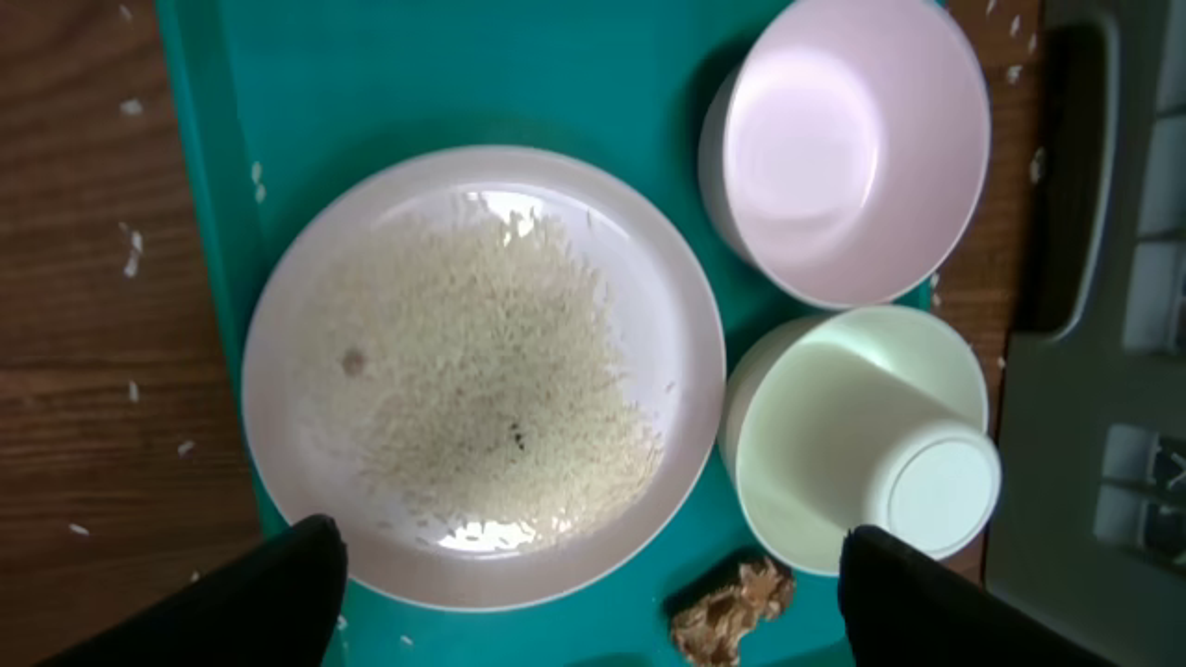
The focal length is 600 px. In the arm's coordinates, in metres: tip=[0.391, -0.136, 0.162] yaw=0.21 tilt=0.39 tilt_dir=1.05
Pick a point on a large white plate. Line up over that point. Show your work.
Large white plate: at (482, 371)
Spot straight below the gripper: (487, 353)
Gap right in the picture ≈ -0.003 m
Gap up in the picture ≈ -0.008 m
Picture right, in the arm's axes = (cos(yaw), sin(yaw)) = (cos(0.21), sin(0.21)) = (0.978, 0.208)
Picture up, in the arm's axes = (-sin(yaw), cos(yaw)) = (-0.208, 0.978)
Move = gap right · picture right + gap up · picture up = -0.003 · (0.978, 0.208) + (-0.008) · (-0.208, 0.978) = (-0.001, -0.008) m
Target = tip + move = (0.391, -0.136) + (-0.001, -0.008) = (0.390, -0.144) m
Distance to move = √((-0.001)² + (-0.008)²) = 0.008 m
Already lined up (within 0.02 m)? 0.008 < 0.02, so yes
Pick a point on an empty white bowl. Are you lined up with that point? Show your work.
Empty white bowl: at (853, 149)
Spot straight below the gripper: (487, 353)
Gap right in the picture ≈ 0.162 m
Gap up in the picture ≈ 0.088 m
Picture right, in the arm's axes = (cos(yaw), sin(yaw)) = (cos(0.21), sin(0.21)) = (0.978, 0.208)
Picture up, in the arm's axes = (-sin(yaw), cos(yaw)) = (-0.208, 0.978)
Move = gap right · picture right + gap up · picture up = 0.162 · (0.978, 0.208) + 0.088 · (-0.208, 0.978) = (0.140, 0.120) m
Target = tip + move = (0.391, -0.136) + (0.140, 0.120) = (0.531, -0.016) m
Distance to move = √(0.140² + 0.120²) = 0.184 m
Lined up (within 0.02 m)? 0.184 ≥ 0.02, so no
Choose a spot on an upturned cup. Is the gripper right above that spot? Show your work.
Upturned cup: at (936, 491)
Spot straight below the gripper: (487, 353)
Gap right in the picture ≈ 0.149 m
Gap up in the picture ≈ -0.040 m
Picture right, in the arm's axes = (cos(yaw), sin(yaw)) = (cos(0.21), sin(0.21)) = (0.978, 0.208)
Picture up, in the arm's axes = (-sin(yaw), cos(yaw)) = (-0.208, 0.978)
Move = gap right · picture right + gap up · picture up = 0.149 · (0.978, 0.208) + (-0.040) · (-0.208, 0.978) = (0.154, -0.008) m
Target = tip + move = (0.391, -0.136) + (0.154, -0.008) = (0.545, -0.144) m
Distance to move = √(0.154² + (-0.008)²) = 0.154 m
Lined up (within 0.02 m)? 0.154 ≥ 0.02, so no
